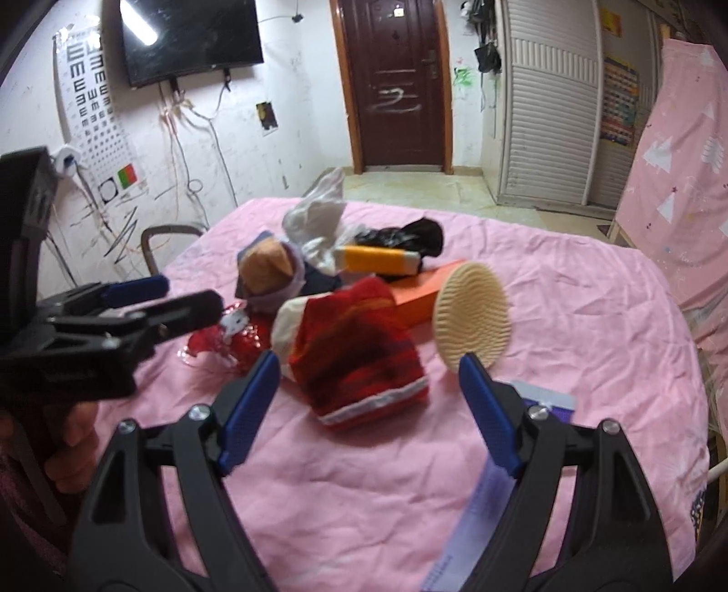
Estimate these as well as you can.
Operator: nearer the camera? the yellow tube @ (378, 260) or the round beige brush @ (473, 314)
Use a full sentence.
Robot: Out of the yellow tube @ (378, 260) and the round beige brush @ (473, 314), closest to the camera is the round beige brush.
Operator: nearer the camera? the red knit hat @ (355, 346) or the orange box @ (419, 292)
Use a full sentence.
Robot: Out of the red knit hat @ (355, 346) and the orange box @ (419, 292), closest to the camera is the red knit hat.
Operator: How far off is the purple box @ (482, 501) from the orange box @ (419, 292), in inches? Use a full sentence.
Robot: The real-world distance between the orange box @ (419, 292) and the purple box @ (482, 501) is approximately 5.1 in.
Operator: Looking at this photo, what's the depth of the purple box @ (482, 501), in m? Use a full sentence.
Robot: The z-distance from the camera to the purple box @ (482, 501) is 0.086 m.
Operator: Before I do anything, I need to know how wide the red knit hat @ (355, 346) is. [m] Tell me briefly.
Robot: The width of the red knit hat @ (355, 346) is 0.066 m.
